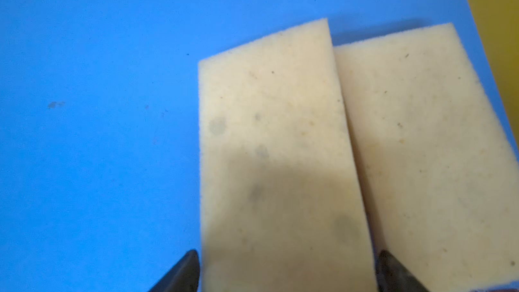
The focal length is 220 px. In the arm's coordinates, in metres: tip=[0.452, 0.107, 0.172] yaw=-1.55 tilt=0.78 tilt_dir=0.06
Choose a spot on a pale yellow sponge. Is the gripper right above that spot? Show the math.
Pale yellow sponge: pixel (457, 218)
Where the gripper would land: (282, 260)
Offset right in the image ≈ 0.074 m
Offset up in the image ≈ 0.015 m
Image right, in the arm's axes = (cos(yaw), sin(yaw)) = (cos(-1.55), sin(-1.55)) = (0.021, -1.000)
Image up, in the arm's axes = (-sin(yaw), cos(yaw)) = (1.000, 0.021)
Move = offset right × image right + offset up × image up = 0.074 × (0.021, -1.000) + 0.015 × (1.000, 0.021) = (0.017, -0.074) m
Goal = tip + move = (0.452, 0.107) + (0.017, -0.074) = (0.469, 0.033) m
Length of the move = √(0.017² + (-0.074)²) = 0.076 m
Lined up (within 0.02 m)? 0.076 ≥ 0.02, so no
